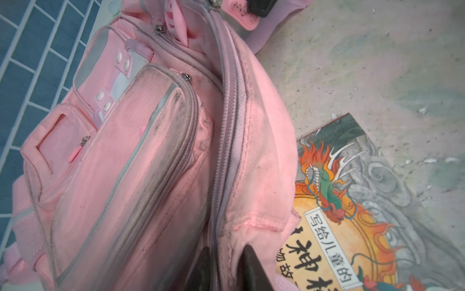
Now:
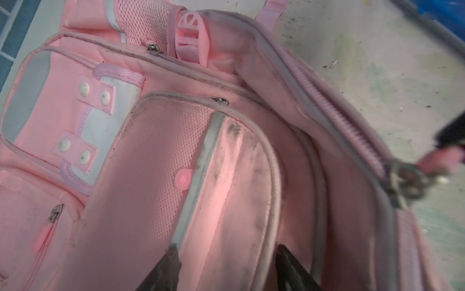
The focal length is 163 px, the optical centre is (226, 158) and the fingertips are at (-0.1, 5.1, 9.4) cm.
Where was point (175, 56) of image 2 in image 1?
[171, 36]
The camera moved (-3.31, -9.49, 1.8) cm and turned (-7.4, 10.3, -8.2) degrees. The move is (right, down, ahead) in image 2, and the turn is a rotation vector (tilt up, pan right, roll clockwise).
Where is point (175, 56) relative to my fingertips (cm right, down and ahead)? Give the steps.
In image 1: (171, 36)
Lens distortion: small
With the camera's turn undone = (171, 36) rotated by (7.4, -10.3, 8.2) degrees = (151, -23)
Disparity in y = -23 - 56 = -79 px
Pixels from centre = -23 - 158 = -181 px
Depth = (focal length × move down - pixels from centre × move ahead) / disparity = (163 × (-9.49) - (-181) × 1.8) / (-79) = (-1546.87 - (-325.8)) / (-79) = -1221.07 / (-79) = 15.5 cm
Right of the camera ≈ -4.8 cm
Down from the camera ≈ -9.1 cm
Offset = (right, down, depth) - fingertips = (-4.8, -9.1, 15.5) - (-0.1, 5.1, 9.4) = (-4.7, -14.2, 6.1) cm
Between the fingers? no
